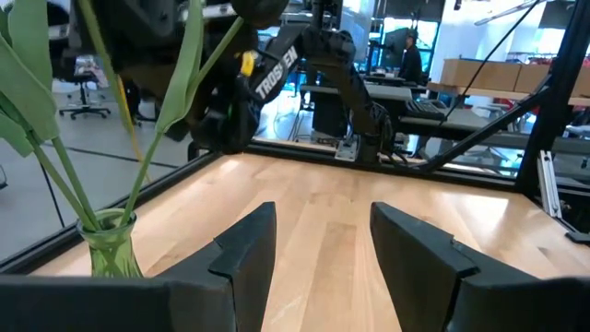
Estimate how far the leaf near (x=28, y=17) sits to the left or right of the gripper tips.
Left 0.15 m.
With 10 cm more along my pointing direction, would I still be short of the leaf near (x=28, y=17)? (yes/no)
No.
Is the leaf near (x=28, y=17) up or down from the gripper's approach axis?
Up.
